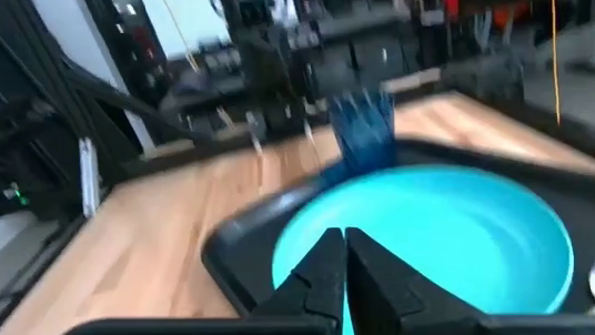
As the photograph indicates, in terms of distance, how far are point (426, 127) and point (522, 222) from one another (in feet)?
1.070

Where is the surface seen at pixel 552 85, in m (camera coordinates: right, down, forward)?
(2.121, -0.679, 2.923)

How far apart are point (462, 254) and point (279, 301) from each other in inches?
12.43

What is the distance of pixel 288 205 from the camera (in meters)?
0.493

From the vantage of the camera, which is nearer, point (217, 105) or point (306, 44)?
point (306, 44)

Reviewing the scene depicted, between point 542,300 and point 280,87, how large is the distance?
56.8 centimetres

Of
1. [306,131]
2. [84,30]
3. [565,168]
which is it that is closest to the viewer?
[565,168]

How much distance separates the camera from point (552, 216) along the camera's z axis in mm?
295

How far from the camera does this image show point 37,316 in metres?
0.423

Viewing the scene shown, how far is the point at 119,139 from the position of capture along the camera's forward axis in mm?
751

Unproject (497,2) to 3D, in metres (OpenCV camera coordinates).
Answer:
(1.281, -1.052, 2.277)

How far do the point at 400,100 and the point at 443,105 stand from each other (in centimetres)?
9.9

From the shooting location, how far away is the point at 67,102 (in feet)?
2.196

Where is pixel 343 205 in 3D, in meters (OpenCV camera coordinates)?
(0.055, 0.045, 0.422)

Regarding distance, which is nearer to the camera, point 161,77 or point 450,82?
point 450,82

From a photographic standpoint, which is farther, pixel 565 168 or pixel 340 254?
pixel 565 168

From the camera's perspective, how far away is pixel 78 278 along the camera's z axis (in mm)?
475

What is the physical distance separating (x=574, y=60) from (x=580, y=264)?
3.968 meters

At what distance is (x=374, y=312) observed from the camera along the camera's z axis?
6.9cm

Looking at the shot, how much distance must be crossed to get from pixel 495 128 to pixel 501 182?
23.0 cm

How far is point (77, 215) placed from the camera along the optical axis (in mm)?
673

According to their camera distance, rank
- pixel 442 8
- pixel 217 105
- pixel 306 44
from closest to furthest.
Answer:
1. pixel 306 44
2. pixel 217 105
3. pixel 442 8

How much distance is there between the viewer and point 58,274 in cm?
49.7
